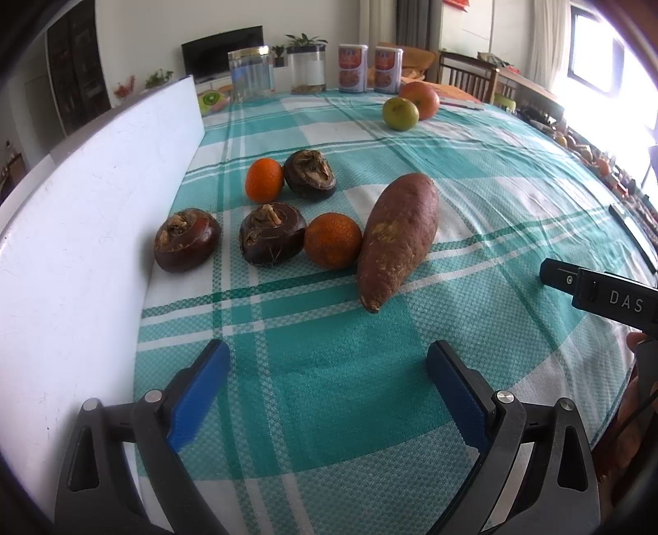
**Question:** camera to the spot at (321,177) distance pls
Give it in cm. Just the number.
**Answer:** 17.5

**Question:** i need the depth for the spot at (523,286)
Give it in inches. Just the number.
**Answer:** 5.2

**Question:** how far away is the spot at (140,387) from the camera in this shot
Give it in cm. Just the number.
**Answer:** 9.8

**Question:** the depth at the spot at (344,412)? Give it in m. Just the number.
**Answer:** 0.097

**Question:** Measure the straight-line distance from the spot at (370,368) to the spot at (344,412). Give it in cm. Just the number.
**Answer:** 2.4

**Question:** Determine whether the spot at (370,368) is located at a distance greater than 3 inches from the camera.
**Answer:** yes

